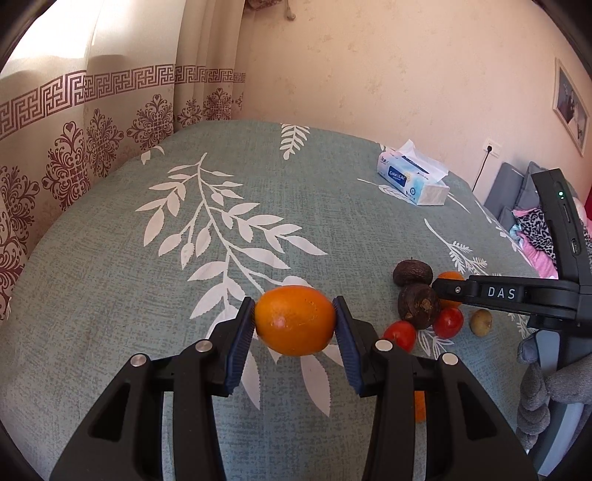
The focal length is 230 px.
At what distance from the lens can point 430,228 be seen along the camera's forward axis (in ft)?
0.974

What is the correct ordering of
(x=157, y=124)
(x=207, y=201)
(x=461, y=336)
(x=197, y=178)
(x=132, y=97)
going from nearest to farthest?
(x=461, y=336), (x=207, y=201), (x=197, y=178), (x=132, y=97), (x=157, y=124)

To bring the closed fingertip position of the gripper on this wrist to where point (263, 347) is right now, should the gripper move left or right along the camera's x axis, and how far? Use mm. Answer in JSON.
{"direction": "left", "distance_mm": 20}

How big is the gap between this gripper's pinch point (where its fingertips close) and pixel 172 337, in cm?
8.8

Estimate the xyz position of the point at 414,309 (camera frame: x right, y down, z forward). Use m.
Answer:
(0.098, 0.053, 0.162)

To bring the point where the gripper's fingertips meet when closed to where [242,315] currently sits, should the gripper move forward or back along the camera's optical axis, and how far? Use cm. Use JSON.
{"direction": "back", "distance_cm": 3.5}

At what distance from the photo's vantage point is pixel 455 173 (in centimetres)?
112.1

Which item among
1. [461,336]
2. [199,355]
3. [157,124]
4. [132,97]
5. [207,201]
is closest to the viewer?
[199,355]

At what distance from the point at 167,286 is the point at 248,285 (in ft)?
0.223

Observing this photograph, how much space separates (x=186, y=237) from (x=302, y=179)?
194 mm

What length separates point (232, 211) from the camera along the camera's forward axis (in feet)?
0.810

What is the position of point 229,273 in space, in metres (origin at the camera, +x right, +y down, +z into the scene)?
(-0.054, 0.024, 0.186)

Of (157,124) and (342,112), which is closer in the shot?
(157,124)

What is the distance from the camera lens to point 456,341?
0.161 m

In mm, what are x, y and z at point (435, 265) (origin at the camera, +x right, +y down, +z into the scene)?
(172, 26, 237)

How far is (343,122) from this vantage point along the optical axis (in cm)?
101.2

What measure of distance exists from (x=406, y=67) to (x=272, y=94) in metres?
0.708

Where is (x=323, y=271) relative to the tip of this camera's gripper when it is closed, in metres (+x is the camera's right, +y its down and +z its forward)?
(0.028, -0.010, 0.076)

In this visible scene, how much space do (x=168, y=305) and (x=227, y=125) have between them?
44.1 centimetres

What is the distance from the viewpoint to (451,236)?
11.43 inches

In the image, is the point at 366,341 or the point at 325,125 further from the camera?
the point at 325,125

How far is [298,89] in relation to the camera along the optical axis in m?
0.916

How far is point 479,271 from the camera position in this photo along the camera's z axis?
0.795 ft

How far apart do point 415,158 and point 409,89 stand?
2.873 ft

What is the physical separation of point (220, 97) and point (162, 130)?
0.313m

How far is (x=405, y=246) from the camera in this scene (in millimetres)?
254

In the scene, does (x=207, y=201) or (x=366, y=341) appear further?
(x=207, y=201)
